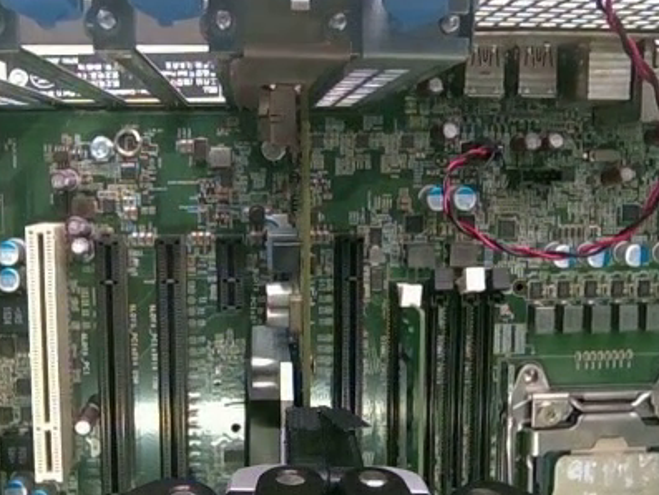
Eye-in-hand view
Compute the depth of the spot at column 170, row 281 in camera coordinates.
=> Around 22.5 centimetres
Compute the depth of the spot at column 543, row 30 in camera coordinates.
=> Around 19.4 centimetres
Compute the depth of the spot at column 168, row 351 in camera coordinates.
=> Around 22.7 centimetres
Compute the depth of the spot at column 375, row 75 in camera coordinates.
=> Around 13.9 centimetres
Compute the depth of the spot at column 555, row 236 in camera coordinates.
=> Around 23.9 centimetres
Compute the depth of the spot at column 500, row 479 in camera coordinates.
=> Around 24.5 centimetres
